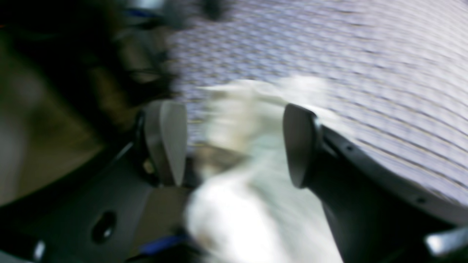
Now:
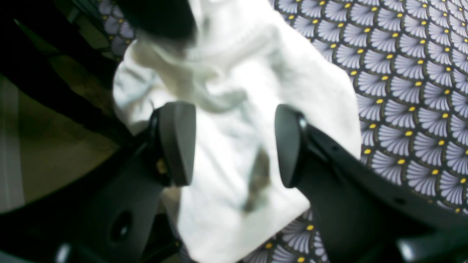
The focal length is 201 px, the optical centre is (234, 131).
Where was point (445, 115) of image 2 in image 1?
hidden
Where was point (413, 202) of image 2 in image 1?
on the gripper
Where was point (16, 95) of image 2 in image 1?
[37, 96]
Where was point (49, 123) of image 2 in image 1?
[61, 129]
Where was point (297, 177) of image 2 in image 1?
on the gripper
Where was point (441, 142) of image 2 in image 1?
hidden
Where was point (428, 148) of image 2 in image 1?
hidden
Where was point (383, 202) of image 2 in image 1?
on the gripper
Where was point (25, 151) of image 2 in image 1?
[29, 151]
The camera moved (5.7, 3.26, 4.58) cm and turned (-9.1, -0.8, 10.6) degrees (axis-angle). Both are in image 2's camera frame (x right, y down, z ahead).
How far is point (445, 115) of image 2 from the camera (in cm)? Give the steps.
Same point in image 1: hidden, so can't triangulate
Depth by eye ≈ 18.0 cm
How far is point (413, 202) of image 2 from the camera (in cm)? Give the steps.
Same point in image 1: it moves with the camera, so can't triangulate
Depth by eye ≈ 5.2 cm
